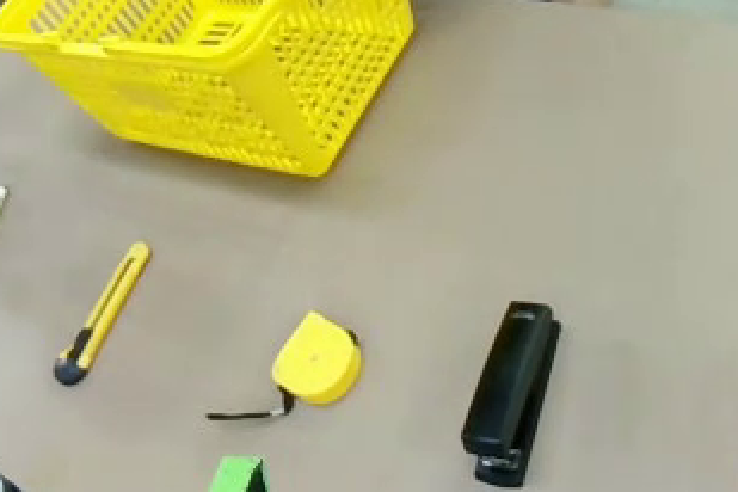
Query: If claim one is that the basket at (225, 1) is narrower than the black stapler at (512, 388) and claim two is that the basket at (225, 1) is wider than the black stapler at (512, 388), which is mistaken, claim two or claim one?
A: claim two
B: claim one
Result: B: claim one
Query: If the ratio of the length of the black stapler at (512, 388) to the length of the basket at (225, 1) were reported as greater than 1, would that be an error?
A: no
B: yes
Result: B: yes
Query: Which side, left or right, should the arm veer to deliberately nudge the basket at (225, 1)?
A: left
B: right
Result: A: left
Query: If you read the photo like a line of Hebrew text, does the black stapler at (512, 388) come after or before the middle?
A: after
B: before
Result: B: before
